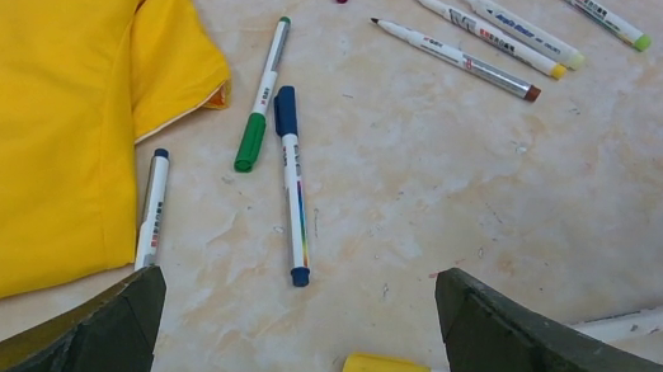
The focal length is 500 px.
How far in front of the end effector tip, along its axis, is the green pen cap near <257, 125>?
16.6 cm
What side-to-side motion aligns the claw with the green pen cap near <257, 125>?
Left by 2.9 cm
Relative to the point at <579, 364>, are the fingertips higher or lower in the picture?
Higher
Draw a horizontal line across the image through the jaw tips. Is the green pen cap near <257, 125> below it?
No
